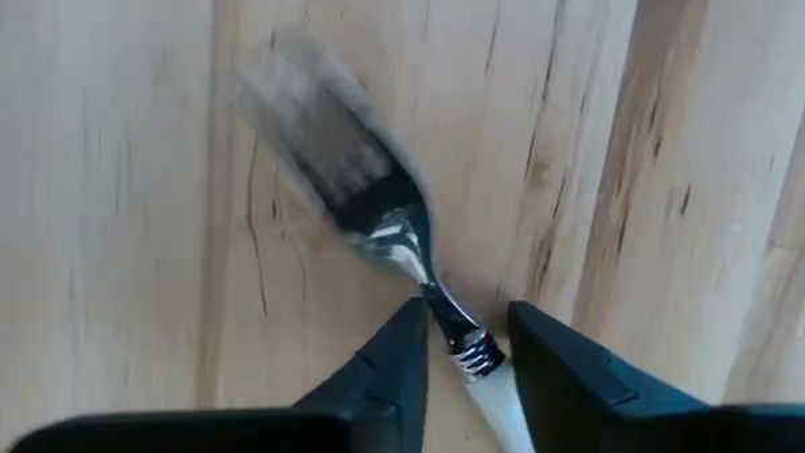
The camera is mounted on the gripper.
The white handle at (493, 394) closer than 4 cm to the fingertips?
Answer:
Yes
